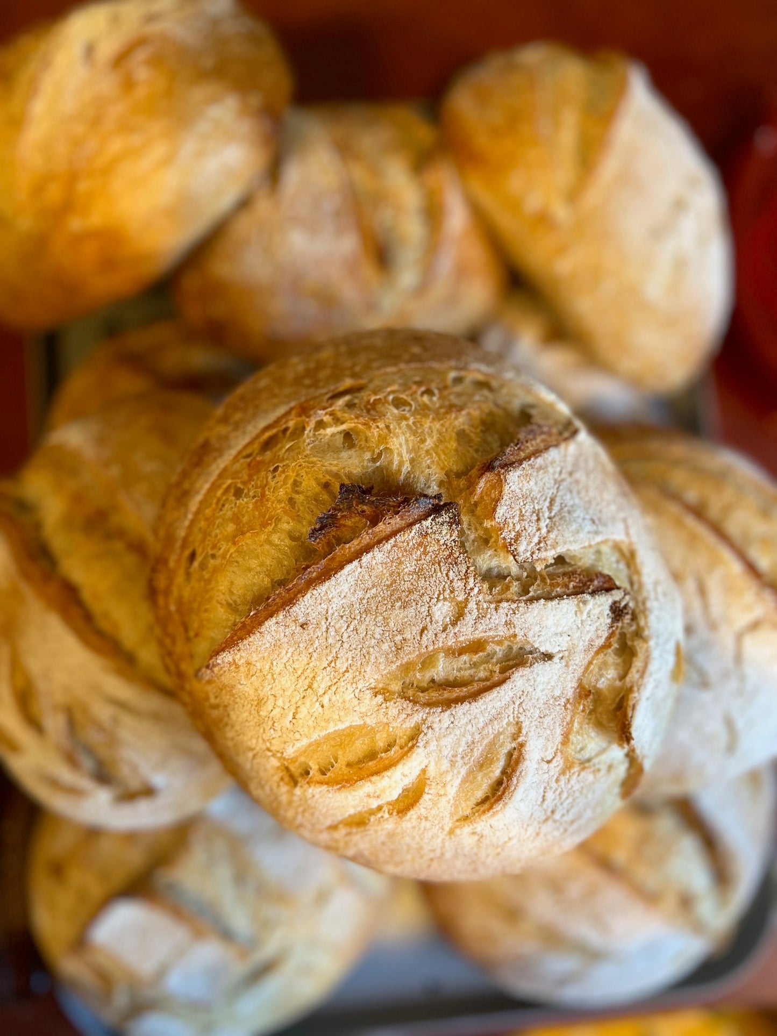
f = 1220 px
the spot at pixel (175, 783) rearward offset from the round bread loaf at (415, 608) - 13.9 centimetres.
camera depth of the spot at pixel (448, 678) - 46.4 centimetres.
the spot at pixel (651, 672) range from camera - 48.9 centimetres.
lens-to-spot at pixel (337, 718) distance - 46.0 centimetres.
Euclidean distance the round bread loaf at (415, 608) to the spot at pixel (337, 718) - 5.2 centimetres.
